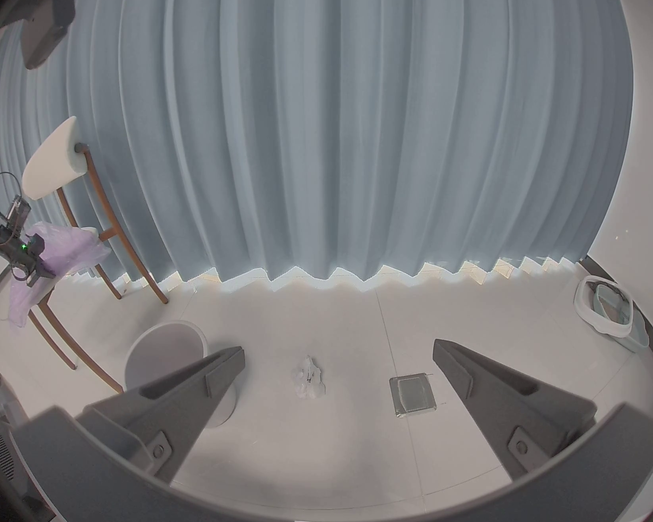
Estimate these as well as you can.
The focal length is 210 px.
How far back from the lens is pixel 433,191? I'd estimate 616 millimetres.
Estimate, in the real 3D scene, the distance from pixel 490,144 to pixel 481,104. Best guess: 138 millimetres.
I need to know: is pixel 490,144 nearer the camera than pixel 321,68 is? No
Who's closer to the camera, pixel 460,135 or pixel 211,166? It's pixel 460,135.
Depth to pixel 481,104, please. Around 429 millimetres.
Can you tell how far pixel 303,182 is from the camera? Approximately 632 millimetres.
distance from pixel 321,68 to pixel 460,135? My estimate is 469 millimetres.
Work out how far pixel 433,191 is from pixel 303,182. roughly 437 millimetres
